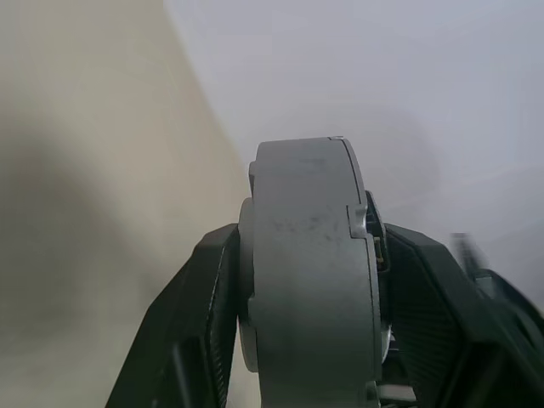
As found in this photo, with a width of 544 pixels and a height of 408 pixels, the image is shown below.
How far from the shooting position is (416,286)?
73 mm

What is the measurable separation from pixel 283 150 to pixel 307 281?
40 millimetres

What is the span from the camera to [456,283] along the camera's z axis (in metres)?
0.07

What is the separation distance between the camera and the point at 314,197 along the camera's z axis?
0.281 ft

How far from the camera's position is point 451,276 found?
0.228 feet

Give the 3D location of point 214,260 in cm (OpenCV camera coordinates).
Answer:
(-1.3, 1.2, 7.6)

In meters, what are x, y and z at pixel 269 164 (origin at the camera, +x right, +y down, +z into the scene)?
(-0.001, -0.012, 0.094)

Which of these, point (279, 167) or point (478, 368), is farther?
point (279, 167)

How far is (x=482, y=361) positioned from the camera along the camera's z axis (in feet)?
0.21

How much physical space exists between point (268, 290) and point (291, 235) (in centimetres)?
1.4

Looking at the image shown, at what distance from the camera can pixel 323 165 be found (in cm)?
9.2

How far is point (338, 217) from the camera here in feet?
0.27

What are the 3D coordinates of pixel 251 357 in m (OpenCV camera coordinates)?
(-0.005, 0.036, 0.080)

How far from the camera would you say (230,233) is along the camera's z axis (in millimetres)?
89

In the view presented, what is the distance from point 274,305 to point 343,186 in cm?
3.4

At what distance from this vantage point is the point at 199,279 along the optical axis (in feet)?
0.23

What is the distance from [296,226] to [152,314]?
3.7 centimetres

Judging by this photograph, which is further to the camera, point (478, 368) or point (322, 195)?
point (322, 195)

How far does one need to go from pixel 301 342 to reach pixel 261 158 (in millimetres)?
50
